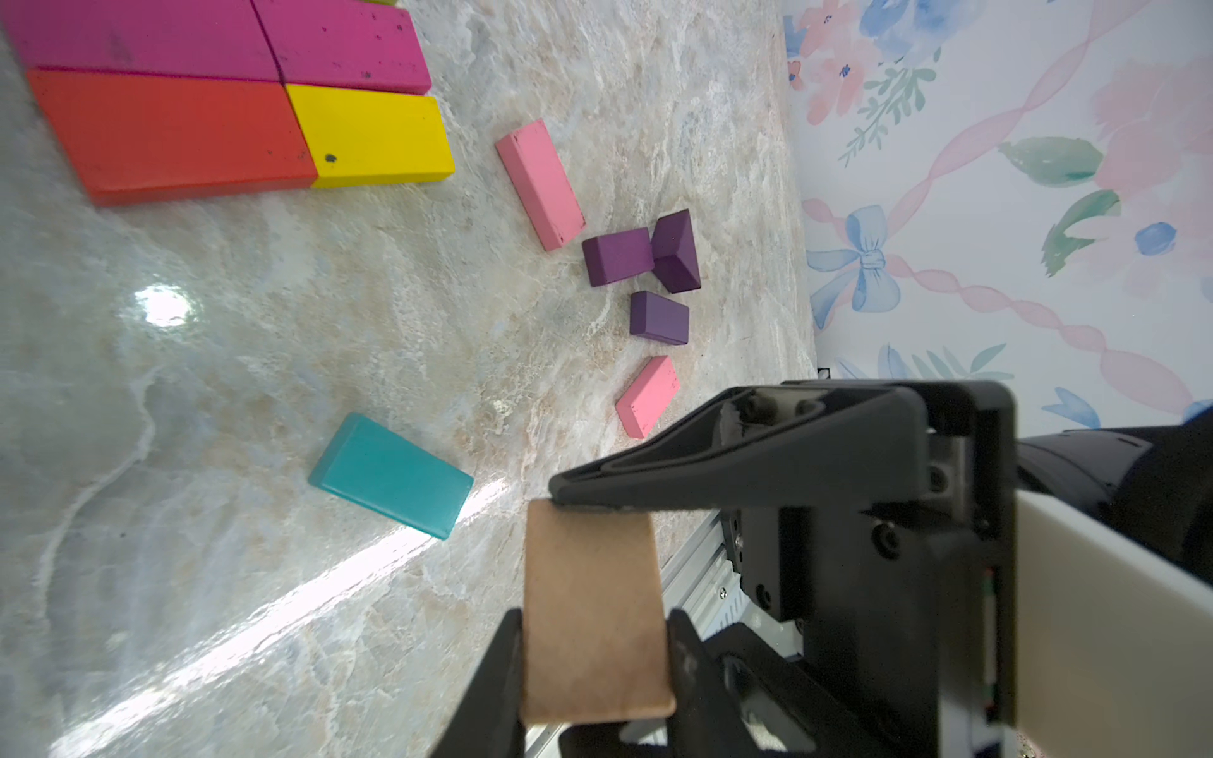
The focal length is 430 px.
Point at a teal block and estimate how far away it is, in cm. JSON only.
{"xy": [373, 469], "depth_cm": 17.2}
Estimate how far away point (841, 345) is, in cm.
67.2
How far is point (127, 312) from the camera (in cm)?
13.3
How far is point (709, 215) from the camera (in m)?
0.409
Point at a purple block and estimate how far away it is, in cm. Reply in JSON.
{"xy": [676, 261], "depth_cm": 32.2}
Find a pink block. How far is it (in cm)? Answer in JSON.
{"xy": [528, 151], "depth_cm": 23.0}
